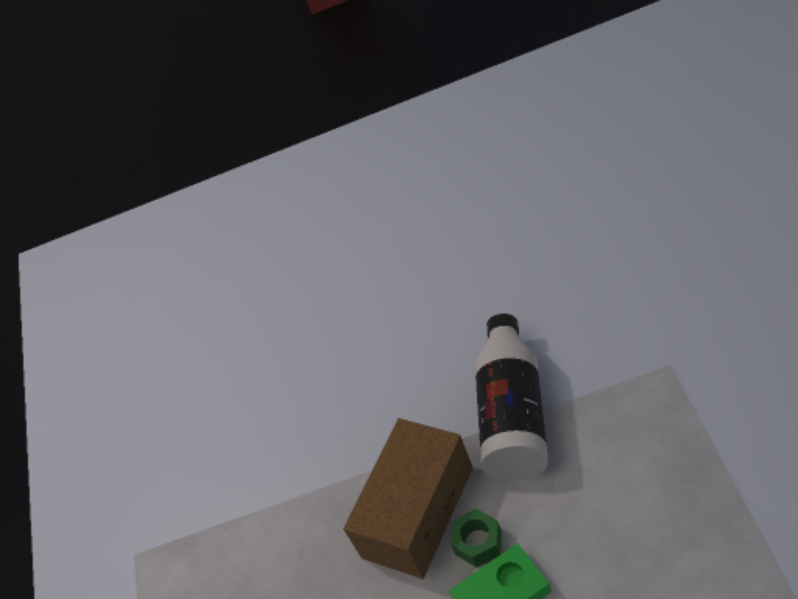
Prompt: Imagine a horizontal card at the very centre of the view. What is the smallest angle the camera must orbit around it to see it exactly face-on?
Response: Approximately 42 deg

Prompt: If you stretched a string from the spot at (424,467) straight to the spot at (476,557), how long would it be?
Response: Approximately 3.3 inches

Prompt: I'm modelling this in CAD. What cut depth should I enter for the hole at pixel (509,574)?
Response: Approximately 0.4 inches

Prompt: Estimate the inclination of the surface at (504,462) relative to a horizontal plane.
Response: Approximately 90 deg

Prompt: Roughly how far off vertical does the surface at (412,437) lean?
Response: Approximately 90 deg

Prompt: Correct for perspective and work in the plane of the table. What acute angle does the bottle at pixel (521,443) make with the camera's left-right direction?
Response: Approximately 90 deg

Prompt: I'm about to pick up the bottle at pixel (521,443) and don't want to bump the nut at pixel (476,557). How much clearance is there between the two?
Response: Approximately 1.4 inches

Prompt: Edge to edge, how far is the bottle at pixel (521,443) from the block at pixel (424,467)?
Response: Approximately 0.5 inches

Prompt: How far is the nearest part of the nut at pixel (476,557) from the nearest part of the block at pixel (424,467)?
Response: Approximately 0.4 inches

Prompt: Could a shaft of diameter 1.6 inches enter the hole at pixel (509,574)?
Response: Nope

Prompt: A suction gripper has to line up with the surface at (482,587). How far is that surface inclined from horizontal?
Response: Approximately 0 deg

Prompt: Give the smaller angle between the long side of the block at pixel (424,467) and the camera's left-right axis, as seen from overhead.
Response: Approximately 65 deg

